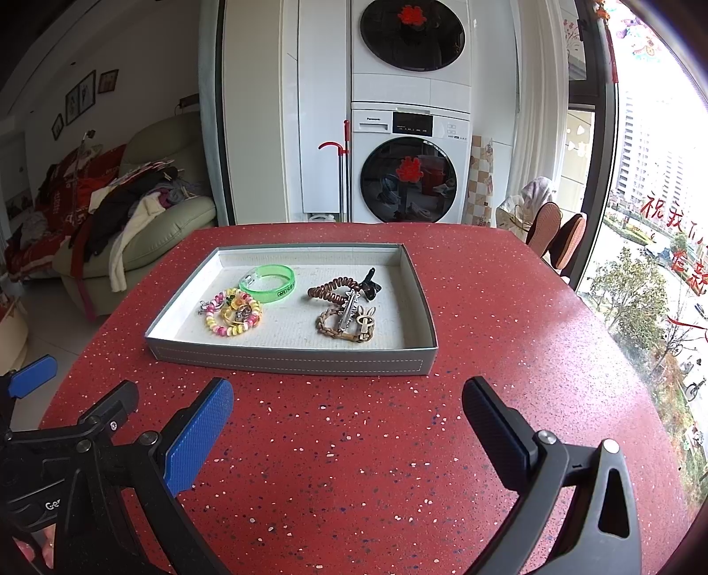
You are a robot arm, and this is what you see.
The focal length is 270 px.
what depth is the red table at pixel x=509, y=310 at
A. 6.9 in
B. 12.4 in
B
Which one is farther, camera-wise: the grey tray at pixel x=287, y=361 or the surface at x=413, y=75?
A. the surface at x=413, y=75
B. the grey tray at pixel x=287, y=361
A
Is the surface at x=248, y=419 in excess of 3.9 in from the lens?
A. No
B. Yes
B
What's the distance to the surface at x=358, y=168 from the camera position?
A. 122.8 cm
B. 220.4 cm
A
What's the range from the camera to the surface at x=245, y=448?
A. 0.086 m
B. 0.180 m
B
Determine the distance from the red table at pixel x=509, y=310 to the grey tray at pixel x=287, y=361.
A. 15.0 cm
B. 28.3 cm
B
